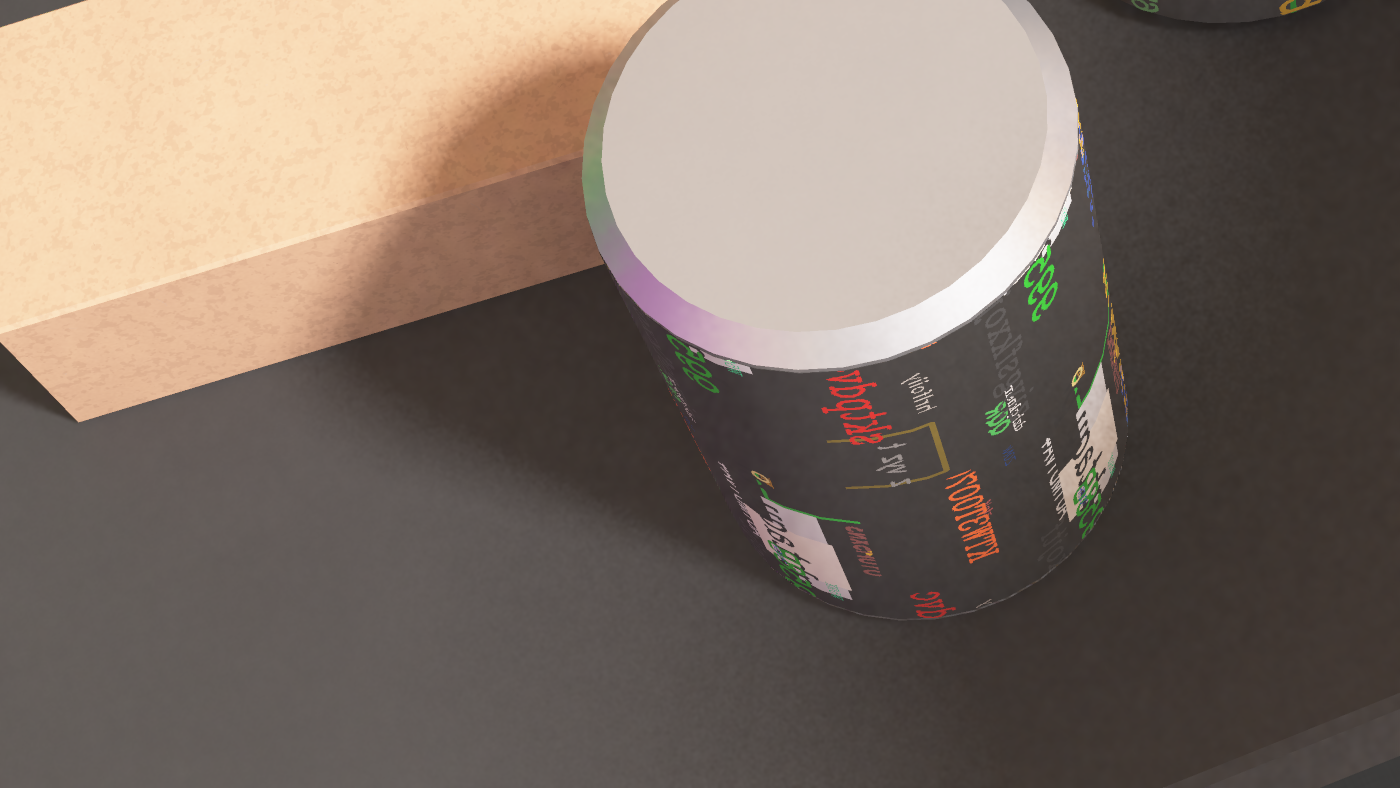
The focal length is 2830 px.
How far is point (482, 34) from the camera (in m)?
0.518
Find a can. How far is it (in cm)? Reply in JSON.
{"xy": [869, 285], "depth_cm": 40.0}
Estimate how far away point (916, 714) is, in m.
0.488
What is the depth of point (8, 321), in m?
0.513
